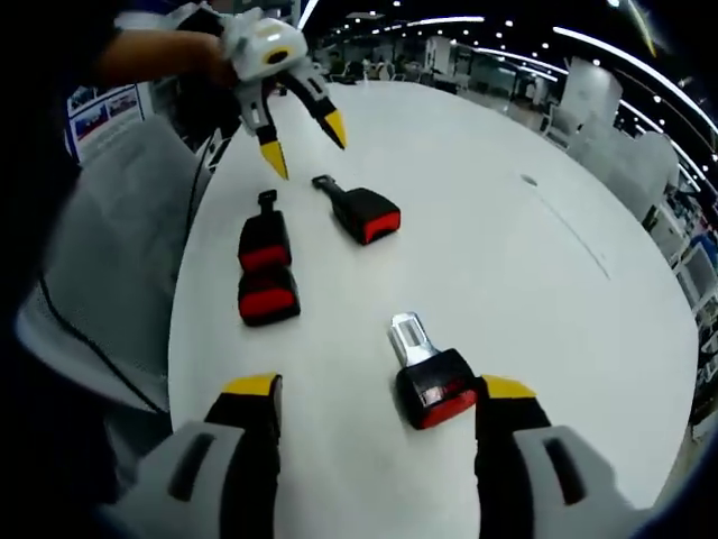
<question>How far is the spot at pixel (530, 229) from the spot at pixel (513, 252) (m)? Leave out the unit.</question>
<answer>0.073</answer>
<question>How far is the spot at pixel (429, 122) from the spot at pixel (273, 349) (m)? Leave out the unit.</question>
<answer>0.660</answer>
<question>How far is the spot at pixel (387, 307) from the spot at pixel (347, 113) (m)? Leave out the unit.</question>
<answer>0.638</answer>
